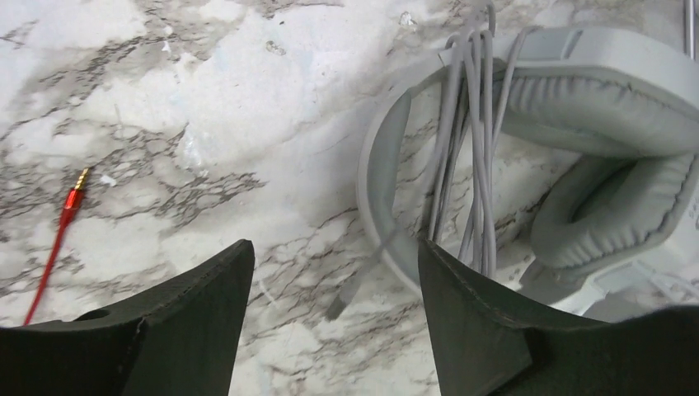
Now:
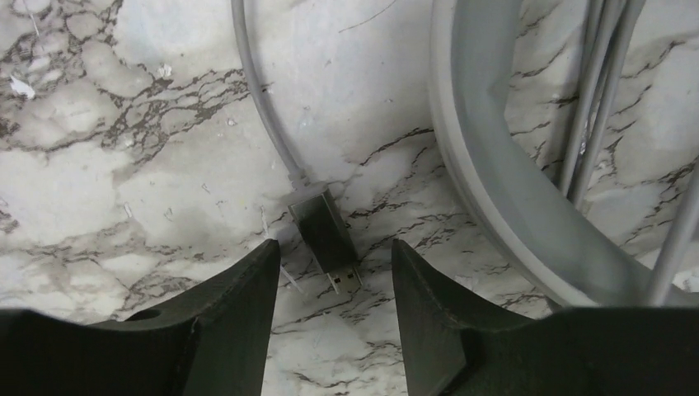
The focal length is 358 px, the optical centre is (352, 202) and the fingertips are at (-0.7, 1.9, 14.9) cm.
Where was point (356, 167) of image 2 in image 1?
[315, 229]
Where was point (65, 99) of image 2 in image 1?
[136, 187]
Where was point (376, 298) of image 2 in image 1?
[324, 310]
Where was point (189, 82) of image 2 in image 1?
[218, 179]
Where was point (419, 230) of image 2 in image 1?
[352, 266]
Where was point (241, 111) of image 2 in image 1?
[248, 197]
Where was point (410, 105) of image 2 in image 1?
[347, 195]
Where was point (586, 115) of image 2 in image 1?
[438, 202]
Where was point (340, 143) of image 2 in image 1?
[306, 215]
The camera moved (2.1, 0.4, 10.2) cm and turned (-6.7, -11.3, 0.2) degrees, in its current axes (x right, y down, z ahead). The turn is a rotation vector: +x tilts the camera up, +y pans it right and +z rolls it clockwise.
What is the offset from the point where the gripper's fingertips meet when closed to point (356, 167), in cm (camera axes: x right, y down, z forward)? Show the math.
Same point in image 1: (315, 229)
Lens distortion: small
Without the rotation = (315, 229) rotated by (6.7, 11.3, -0.2) degrees = (386, 187)
Shift in x = 386 - 356 = 30 px
Pixels from centre = 386 - 352 = 34 px
Depth = (focal length × move right - pixels from centre × move ahead) / shift = (358 × 2.1 - 34 × 10.2) / 30 = (751.8 - 346.8) / 30 = 405 / 30 = 13.5 cm
Right of the camera = (x - centre x) × depth / focal length = (356 - 352) × 13.5 / 358 = 0.2 cm
Down from the camera = (y - centre y) × depth / focal length = (167 - 202) × 13.5 / 358 = -1.3 cm
Offset = (right, down, depth) - fingertips = (0.2, -1.3, 13.5) - (-0.7, 1.9, 14.9) = (0.9, -3.2, -1.4) cm
Between the fingers? no
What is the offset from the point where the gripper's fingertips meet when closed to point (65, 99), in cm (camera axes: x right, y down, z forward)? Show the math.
Same point in image 1: (136, 187)
Lens distortion: small
Without the rotation = (136, 187) rotated by (6.7, 11.3, -0.2) degrees = (221, 148)
Shift in x = 221 - 65 = 156 px
Pixels from centre = 221 - 352 = -131 px
Depth = (focal length × move right - pixels from centre × move ahead) / shift = (358 × 2.1 - (-131) × 10.2) / 156 = (751.8 - (-1336.2)) / 156 = 2088 / 156 = 13.4 cm
Right of the camera ≈ -10.9 cm
Down from the camera ≈ -3.9 cm
Offset = (right, down, depth) - fingertips = (-10.9, -3.9, 13.4) - (-0.7, 1.9, 14.9) = (-10.2, -5.8, -1.5) cm
Between the fingers? no
